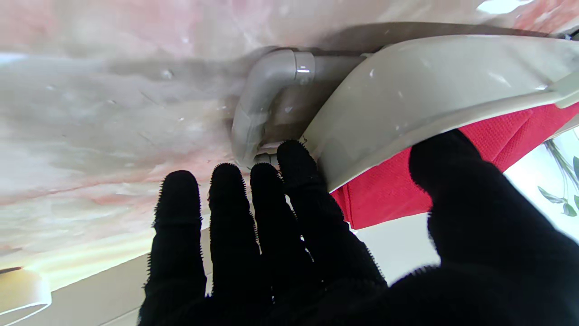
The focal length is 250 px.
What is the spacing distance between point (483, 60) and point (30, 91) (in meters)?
0.188

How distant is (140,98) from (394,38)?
14.0cm

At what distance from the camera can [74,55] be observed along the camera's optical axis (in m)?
0.092

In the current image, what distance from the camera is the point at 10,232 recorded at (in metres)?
0.215

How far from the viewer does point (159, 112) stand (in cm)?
13.5

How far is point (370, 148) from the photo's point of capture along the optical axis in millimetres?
96

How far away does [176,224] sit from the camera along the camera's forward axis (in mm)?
96

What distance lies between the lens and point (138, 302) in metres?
0.312

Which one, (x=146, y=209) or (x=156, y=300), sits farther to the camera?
(x=146, y=209)

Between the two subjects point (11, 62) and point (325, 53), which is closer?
point (11, 62)

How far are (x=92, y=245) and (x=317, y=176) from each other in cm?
36.0

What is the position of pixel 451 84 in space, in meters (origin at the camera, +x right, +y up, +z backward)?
(0.059, 0.029, -0.091)

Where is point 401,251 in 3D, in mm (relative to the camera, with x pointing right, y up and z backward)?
(198, -162, -447)

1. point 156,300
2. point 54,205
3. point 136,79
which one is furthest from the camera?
point 54,205

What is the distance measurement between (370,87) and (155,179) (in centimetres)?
18.8

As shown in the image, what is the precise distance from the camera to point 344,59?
0.129 metres

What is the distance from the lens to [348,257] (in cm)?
9.2

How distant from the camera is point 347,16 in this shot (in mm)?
116

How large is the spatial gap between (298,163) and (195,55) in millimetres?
66

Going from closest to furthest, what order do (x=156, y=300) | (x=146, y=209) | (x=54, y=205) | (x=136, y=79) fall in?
1. (x=156, y=300)
2. (x=136, y=79)
3. (x=54, y=205)
4. (x=146, y=209)

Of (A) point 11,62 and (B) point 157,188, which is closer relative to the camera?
(A) point 11,62

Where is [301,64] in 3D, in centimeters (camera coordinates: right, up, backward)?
(0.5, 4.6, -11.7)

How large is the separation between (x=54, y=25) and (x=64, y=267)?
371 millimetres
